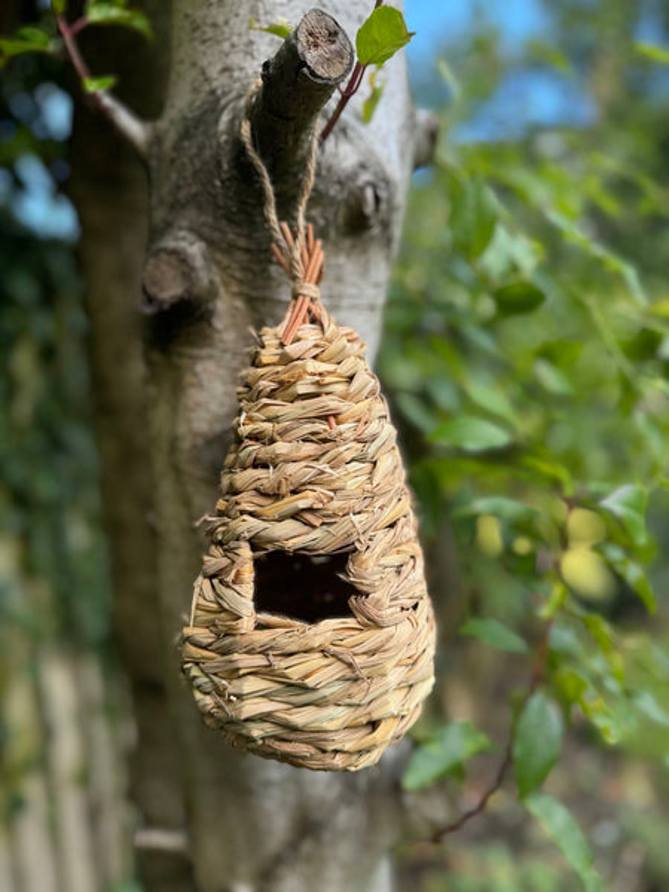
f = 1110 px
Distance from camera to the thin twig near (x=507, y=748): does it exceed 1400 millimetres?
no
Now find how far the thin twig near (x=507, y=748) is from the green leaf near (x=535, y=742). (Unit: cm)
They're about 3.2 centimetres apart.
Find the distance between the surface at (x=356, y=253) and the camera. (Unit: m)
0.534 metres from the camera.
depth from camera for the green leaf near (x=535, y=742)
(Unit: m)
It's about 0.568 metres away.
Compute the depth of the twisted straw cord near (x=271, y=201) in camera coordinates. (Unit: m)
Its depth is about 0.462 metres.
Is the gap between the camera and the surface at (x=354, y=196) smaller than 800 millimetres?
yes
